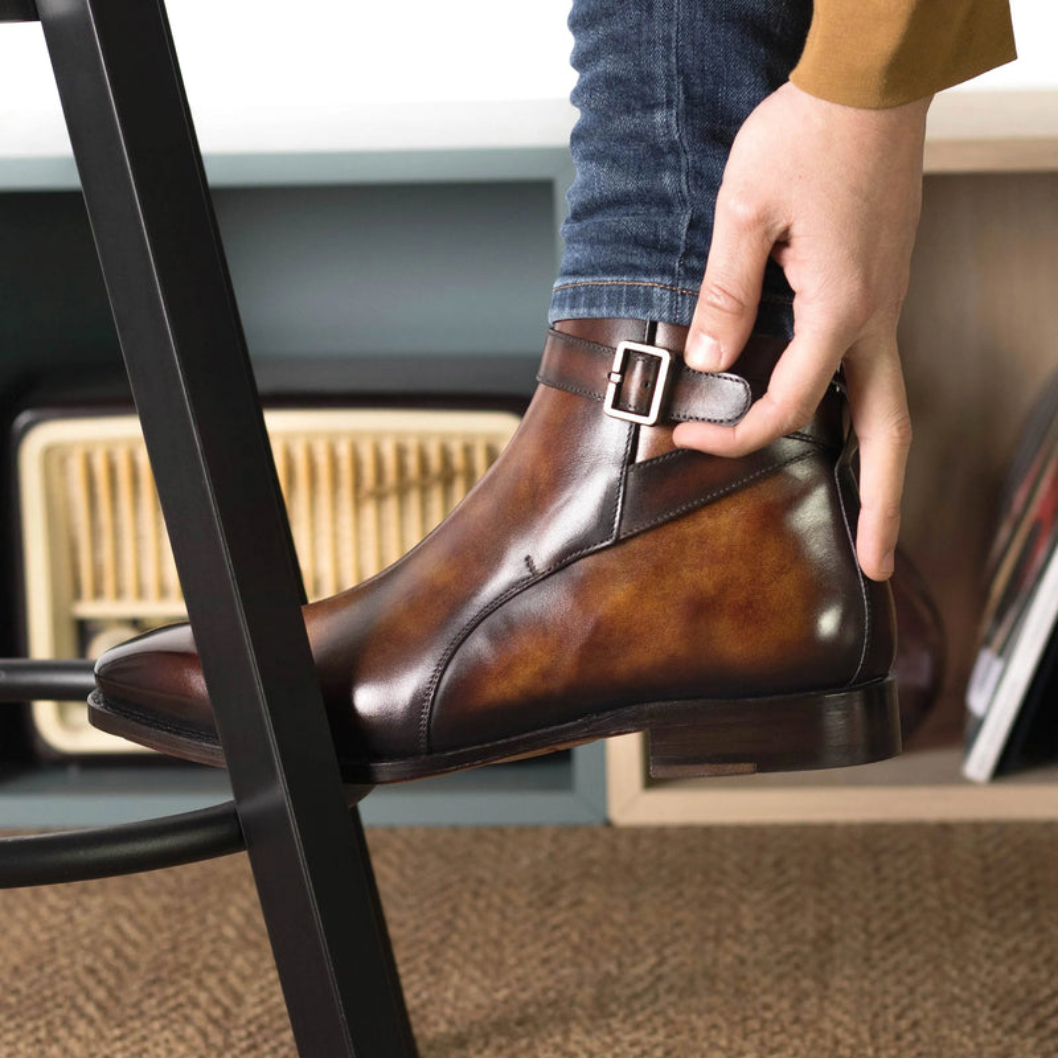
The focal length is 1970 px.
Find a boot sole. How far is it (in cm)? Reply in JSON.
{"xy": [664, 729], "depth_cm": 71.8}
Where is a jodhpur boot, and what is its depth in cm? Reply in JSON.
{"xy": [593, 598], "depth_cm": 71.8}
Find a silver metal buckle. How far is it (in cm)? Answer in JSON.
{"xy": [619, 378], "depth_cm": 69.8}
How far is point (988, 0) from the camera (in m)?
0.643
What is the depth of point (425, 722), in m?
0.719
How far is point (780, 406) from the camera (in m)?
0.674
